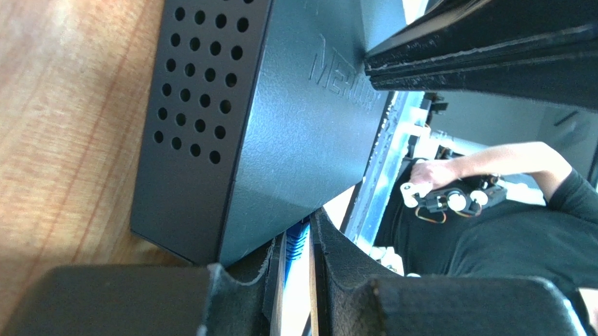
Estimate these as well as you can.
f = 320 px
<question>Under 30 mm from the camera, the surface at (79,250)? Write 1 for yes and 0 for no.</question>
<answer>0</answer>
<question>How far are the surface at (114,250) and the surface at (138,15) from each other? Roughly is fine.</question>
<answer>Just about 50 mm.</answer>
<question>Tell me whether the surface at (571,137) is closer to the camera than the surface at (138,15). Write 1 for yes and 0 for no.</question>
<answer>0</answer>
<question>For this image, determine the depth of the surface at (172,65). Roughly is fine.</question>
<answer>The surface at (172,65) sits about 65 mm away.</answer>
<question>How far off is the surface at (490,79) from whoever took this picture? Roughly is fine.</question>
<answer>The camera is 84 mm from the surface at (490,79).</answer>
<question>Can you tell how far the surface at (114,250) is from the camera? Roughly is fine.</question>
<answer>Depth: 71 mm.</answer>
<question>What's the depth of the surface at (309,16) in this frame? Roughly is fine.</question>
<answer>Roughly 70 mm from the viewpoint.</answer>
